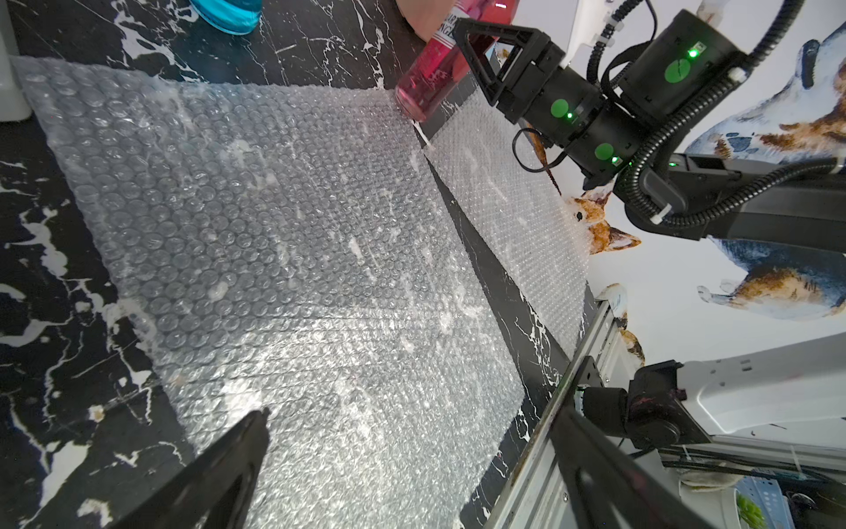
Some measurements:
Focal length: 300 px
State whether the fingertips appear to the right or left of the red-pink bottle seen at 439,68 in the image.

Left.

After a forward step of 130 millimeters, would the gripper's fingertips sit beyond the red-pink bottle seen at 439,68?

No.

